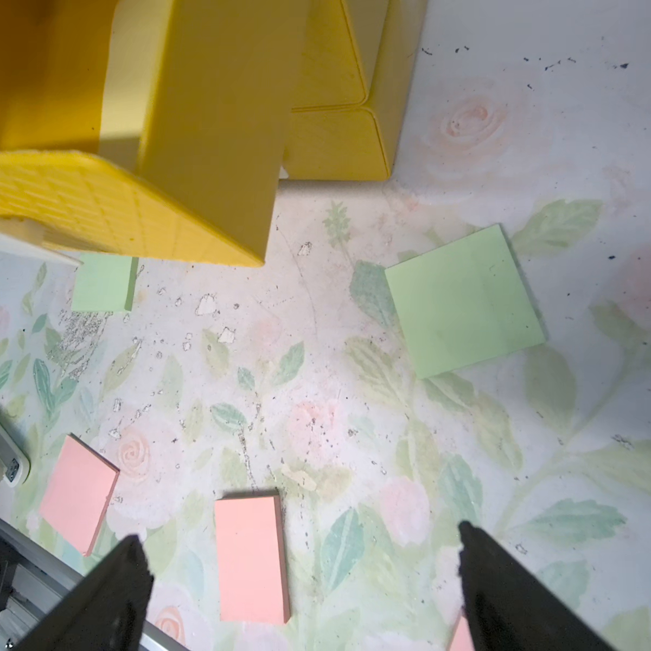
**Looking from the camera, where would a wedge on the pale green sticky note seen at column 467, row 317 stop it from drifting sideways into the salmon pink paper sticky note seen at column 77, row 498, left or right?
A) right
B) left**
B

**To shrink the gap between the pale green sticky note seen at column 467, row 317 and the salmon pink paper sticky note seen at column 77, row 498, which way in the picture should the pale green sticky note seen at column 467, row 317 be slid, right or left?
A) left
B) right**
A

